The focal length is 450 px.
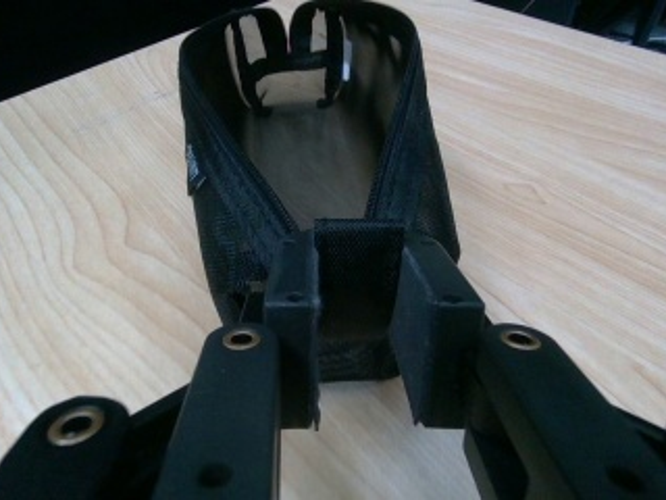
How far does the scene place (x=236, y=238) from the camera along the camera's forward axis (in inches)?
4.70

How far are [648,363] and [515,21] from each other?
0.995 ft

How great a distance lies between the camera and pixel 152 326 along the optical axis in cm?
18.1

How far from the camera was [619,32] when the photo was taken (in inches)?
60.05

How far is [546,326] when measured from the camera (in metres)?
0.179

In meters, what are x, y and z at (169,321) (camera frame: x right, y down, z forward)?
(-0.067, 0.030, 0.183)

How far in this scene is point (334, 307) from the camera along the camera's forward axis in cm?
9.8

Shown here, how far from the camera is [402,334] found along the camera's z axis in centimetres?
9.2

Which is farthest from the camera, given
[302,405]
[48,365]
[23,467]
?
[48,365]

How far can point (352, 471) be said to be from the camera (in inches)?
5.65

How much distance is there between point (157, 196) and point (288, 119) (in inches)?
3.41

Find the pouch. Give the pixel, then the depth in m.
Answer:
(327, 157), 0.243 m

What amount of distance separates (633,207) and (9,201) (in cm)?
32.1

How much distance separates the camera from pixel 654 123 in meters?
0.268

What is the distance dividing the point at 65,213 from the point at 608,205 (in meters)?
0.272

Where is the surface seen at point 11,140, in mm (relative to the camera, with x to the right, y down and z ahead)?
(-207, -70, 278)

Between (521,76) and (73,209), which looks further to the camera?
(521,76)

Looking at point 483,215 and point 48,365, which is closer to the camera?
point 48,365
